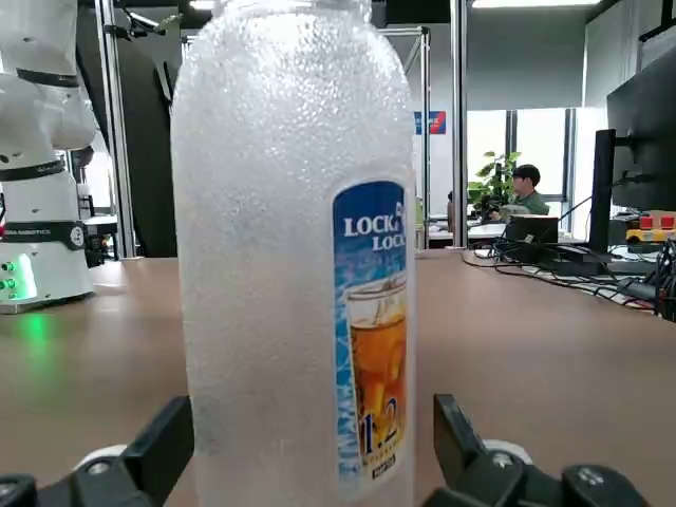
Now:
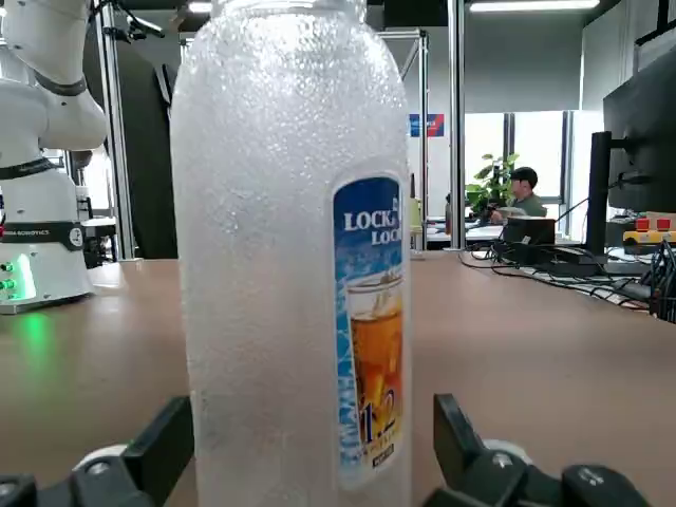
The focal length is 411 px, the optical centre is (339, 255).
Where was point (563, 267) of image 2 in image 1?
[566, 266]
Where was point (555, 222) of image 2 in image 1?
[558, 220]
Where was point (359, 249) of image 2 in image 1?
[360, 255]
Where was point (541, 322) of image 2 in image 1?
[544, 322]
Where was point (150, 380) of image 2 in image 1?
[150, 381]
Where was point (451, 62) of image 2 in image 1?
[453, 60]
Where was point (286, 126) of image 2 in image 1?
[285, 128]
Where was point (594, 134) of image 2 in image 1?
[597, 132]
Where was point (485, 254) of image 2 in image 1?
[487, 252]
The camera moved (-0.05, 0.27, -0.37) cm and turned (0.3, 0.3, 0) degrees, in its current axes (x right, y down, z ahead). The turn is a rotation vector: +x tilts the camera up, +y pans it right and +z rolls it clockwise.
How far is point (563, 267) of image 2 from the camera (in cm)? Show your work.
Match in image 1: (566, 266)
Lens distortion: small
Corrected for the turn = (566, 266) rotated by (-0.3, -0.3, 0) degrees = (563, 268)
Disparity in y = 268 - 267 = 1 px, too small to triangulate
Depth ≈ 90.3 cm
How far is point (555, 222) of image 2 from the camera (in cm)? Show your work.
Match in image 1: (558, 220)
Lens distortion: small
Corrected for the turn = (558, 220) rotated by (-0.3, -0.3, 0) degrees = (555, 222)
Disparity in x = 555 - 555 = 0 px, too small to triangulate
Depth ≈ 105.8 cm
